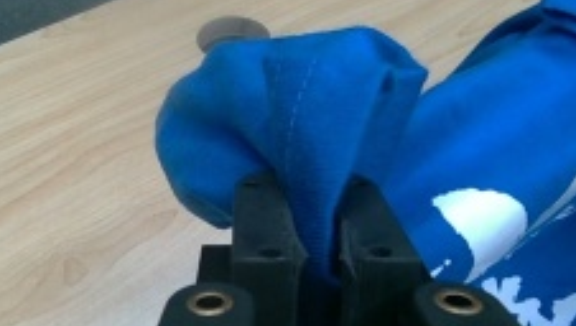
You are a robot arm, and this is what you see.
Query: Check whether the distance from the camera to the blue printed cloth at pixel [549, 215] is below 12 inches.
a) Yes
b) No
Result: a
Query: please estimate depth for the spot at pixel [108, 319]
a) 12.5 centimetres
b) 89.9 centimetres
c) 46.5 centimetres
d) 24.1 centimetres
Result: d
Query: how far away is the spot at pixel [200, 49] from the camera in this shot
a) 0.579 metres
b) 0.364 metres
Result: b
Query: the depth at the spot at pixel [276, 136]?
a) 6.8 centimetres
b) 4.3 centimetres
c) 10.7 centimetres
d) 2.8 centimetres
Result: c
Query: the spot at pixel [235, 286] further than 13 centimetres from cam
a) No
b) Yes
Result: a
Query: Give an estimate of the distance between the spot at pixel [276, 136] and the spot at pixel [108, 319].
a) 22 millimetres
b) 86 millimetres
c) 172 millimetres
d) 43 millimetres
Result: c
